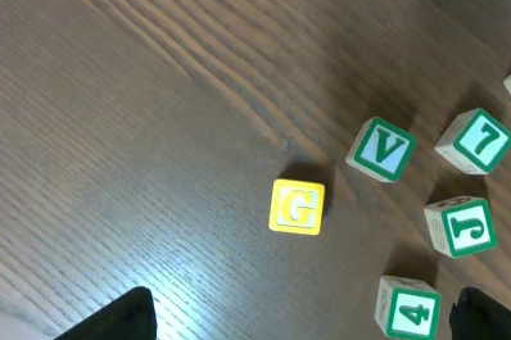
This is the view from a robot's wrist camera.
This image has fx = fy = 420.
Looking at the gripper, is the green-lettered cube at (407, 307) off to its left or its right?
right
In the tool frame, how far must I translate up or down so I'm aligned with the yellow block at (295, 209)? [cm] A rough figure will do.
down: 6
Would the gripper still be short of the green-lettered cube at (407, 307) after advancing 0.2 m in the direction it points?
No
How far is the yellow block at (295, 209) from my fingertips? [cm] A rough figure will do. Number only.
15
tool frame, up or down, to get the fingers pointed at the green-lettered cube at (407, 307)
down
